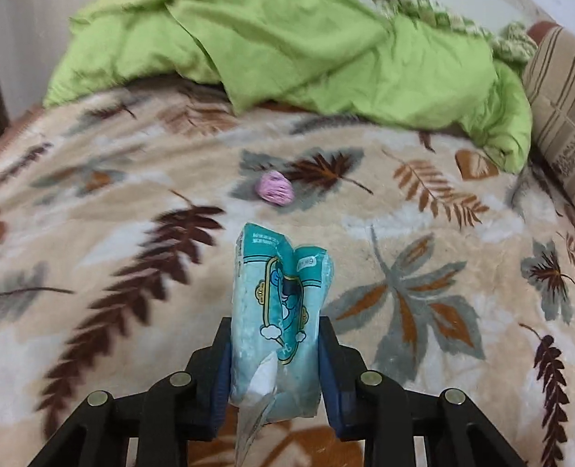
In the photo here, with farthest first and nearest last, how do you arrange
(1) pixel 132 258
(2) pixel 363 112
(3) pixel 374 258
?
(2) pixel 363 112
(3) pixel 374 258
(1) pixel 132 258

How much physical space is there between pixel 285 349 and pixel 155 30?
492 millimetres

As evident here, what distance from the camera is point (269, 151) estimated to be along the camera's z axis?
33.5 centimetres

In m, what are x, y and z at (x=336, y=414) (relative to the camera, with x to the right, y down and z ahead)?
(0.015, 0.052, 0.068)

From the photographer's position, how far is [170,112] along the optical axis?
38.0 centimetres

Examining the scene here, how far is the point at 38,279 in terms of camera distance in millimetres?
166

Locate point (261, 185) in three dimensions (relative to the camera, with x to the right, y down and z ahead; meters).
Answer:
(-0.024, -0.046, 0.265)

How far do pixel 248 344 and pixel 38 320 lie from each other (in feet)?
0.599

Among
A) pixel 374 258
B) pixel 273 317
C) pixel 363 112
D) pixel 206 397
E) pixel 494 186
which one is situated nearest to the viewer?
pixel 206 397

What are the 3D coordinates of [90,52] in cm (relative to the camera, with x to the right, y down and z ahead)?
(-37.4, -36.2, 36.1)

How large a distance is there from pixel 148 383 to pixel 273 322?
0.104 meters

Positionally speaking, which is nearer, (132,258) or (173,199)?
(132,258)

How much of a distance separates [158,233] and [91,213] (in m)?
0.082

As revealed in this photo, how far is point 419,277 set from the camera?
23.0 centimetres

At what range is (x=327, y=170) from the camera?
1.058 ft

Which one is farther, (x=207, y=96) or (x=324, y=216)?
(x=207, y=96)

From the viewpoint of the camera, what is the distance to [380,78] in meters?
0.447

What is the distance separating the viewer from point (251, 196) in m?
0.270

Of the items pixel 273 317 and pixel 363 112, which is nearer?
pixel 273 317

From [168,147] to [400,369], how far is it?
13.25 inches

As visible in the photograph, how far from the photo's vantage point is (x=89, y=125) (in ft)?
1.139

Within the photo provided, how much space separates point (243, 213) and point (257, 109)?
24.8 cm

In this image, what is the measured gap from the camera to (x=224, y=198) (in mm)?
263
